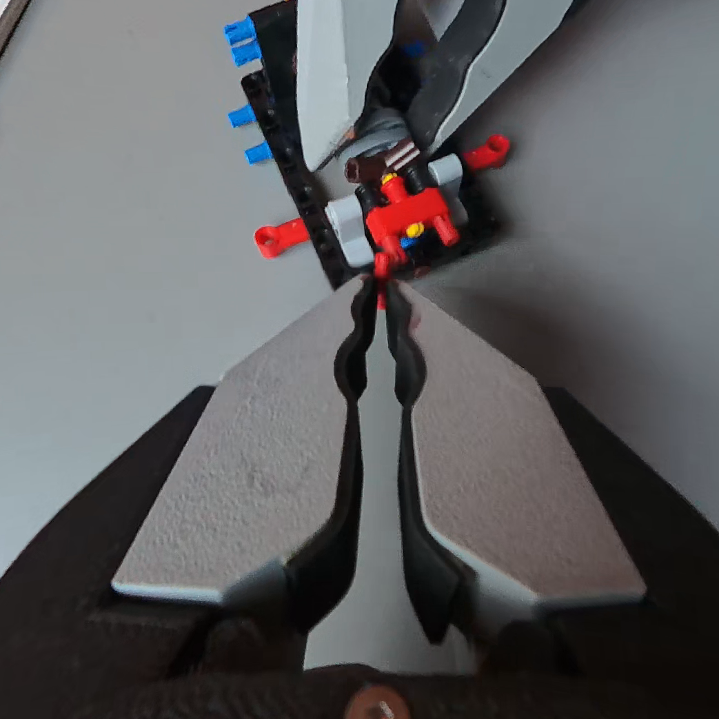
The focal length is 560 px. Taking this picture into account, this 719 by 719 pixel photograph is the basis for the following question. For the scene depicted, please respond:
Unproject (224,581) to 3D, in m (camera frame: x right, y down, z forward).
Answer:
(-0.016, 0.026, 0.067)

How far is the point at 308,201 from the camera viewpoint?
17.4 centimetres

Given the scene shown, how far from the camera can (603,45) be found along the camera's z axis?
0.193 m

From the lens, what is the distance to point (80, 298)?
0.590 ft

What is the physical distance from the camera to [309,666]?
15.5 cm

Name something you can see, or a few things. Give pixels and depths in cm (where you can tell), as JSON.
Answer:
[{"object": "red pin", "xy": [382, 269]}, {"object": "shared lego assembly", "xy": [388, 189], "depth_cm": 15.7}]

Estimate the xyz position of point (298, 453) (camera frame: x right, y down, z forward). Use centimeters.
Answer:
(-0.9, 1.4, 8.4)

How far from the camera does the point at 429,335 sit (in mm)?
108

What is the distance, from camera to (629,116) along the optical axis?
186mm

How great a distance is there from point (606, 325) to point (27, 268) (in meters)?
0.186

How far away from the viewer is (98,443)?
17.0 centimetres

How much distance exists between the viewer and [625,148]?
184mm
